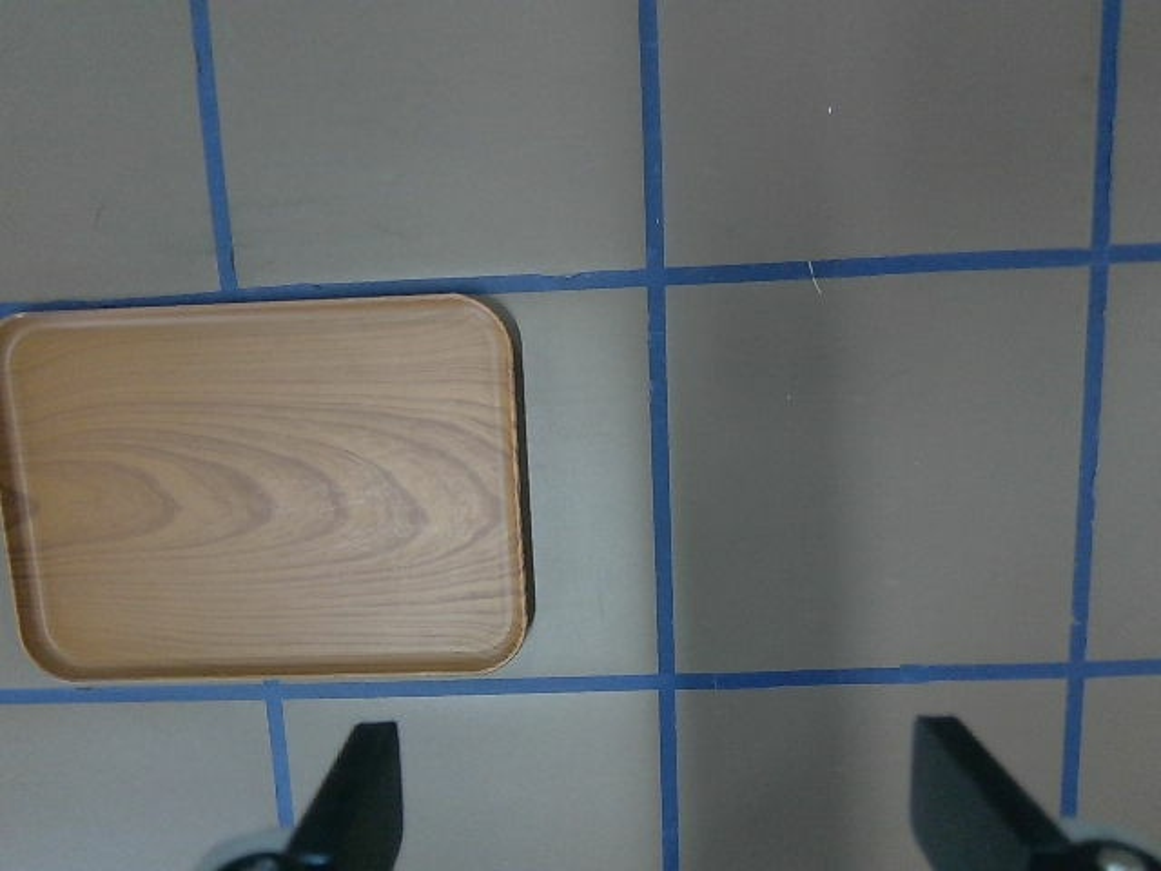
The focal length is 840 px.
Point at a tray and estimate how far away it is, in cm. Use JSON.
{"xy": [256, 489], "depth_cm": 49.9}
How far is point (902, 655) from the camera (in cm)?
50.1
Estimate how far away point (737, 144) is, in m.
0.459
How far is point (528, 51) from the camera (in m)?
0.456
